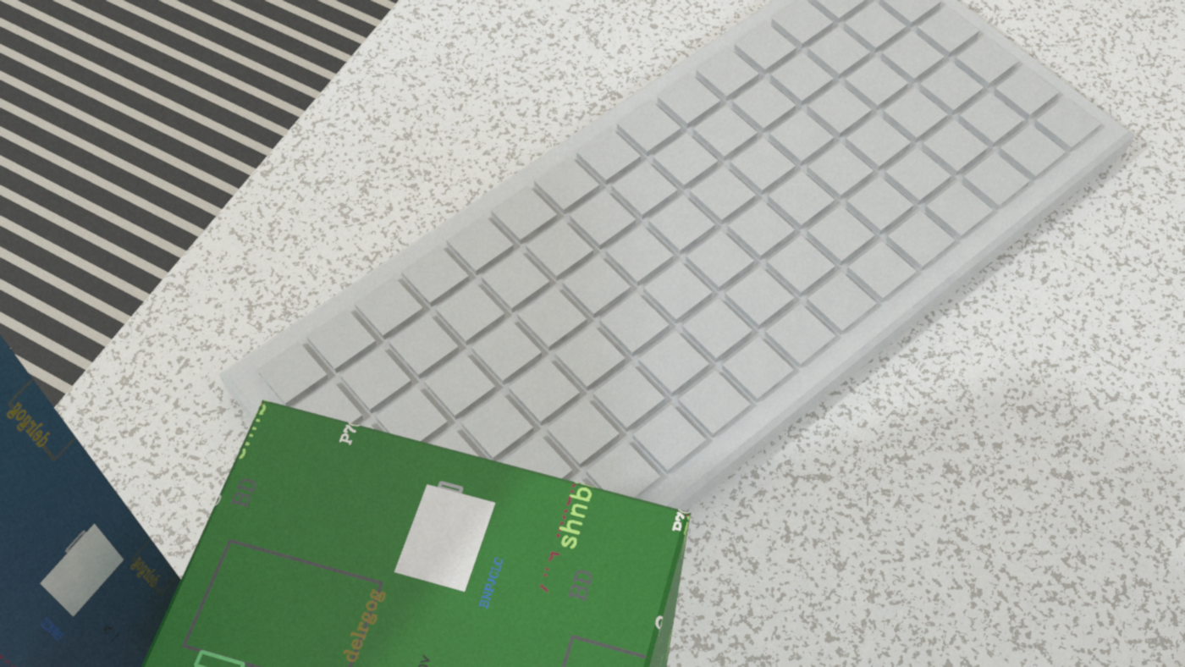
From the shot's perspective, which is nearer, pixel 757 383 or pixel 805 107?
pixel 757 383

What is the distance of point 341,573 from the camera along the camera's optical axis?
214 mm

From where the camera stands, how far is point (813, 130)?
493 millimetres

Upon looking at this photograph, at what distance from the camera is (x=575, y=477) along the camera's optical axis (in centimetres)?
43.0

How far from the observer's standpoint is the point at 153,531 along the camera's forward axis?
1.431 ft

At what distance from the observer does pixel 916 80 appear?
50.8 cm

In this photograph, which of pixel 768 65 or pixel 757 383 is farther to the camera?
pixel 768 65

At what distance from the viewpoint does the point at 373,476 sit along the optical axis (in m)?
0.222

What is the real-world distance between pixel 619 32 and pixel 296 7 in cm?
121.4

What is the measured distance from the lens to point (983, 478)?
445mm

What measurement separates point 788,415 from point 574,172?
0.114 metres

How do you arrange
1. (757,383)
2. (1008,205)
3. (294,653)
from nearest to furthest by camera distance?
(294,653)
(757,383)
(1008,205)

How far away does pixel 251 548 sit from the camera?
0.216m

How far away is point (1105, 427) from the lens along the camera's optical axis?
0.454m

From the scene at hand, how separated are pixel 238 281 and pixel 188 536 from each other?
0.307 feet

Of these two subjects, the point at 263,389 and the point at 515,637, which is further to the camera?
the point at 263,389

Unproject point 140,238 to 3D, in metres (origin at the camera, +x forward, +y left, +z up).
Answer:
(1.500, 0.484, 0.102)

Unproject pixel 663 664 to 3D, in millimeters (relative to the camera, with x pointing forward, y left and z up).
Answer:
(265, -13, -63)

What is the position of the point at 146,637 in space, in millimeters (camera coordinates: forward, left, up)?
(259, 83, -56)

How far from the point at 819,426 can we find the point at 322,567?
0.266 metres

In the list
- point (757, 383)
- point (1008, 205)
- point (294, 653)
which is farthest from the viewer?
point (1008, 205)

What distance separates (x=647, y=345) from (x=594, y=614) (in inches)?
9.70

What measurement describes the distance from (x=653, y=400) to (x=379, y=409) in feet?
0.284
